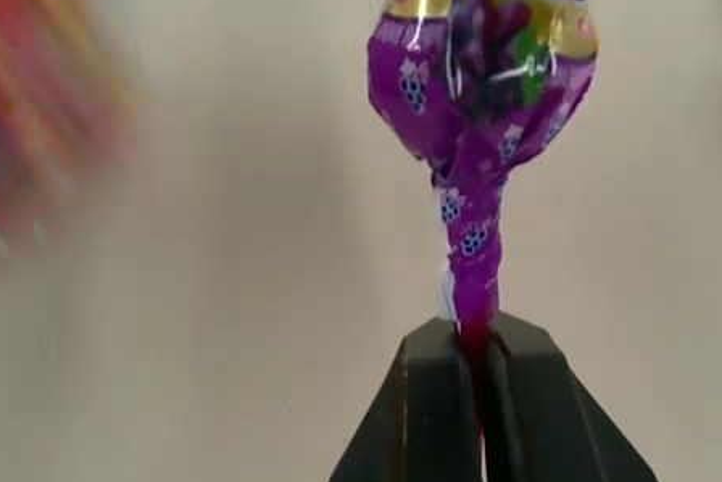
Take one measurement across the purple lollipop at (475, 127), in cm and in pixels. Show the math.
Real size: about 2.4 cm
Endpoints: (368, 83), (539, 154)
Apparent size = sqrt((539 - 368)^2 + (154 - 83)^2) = 185 px
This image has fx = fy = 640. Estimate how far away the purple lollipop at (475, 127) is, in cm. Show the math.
Distance from the camera = focal length * real size / apparent size = 640 * 2.4 / 185 = 8.3 cm
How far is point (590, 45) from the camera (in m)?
0.082
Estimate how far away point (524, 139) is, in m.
0.082
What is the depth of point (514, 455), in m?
0.066
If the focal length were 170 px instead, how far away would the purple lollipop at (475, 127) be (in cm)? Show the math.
Distance from the camera = focal length * real size / apparent size = 170 * 2.4 / 185 = 2.2 cm
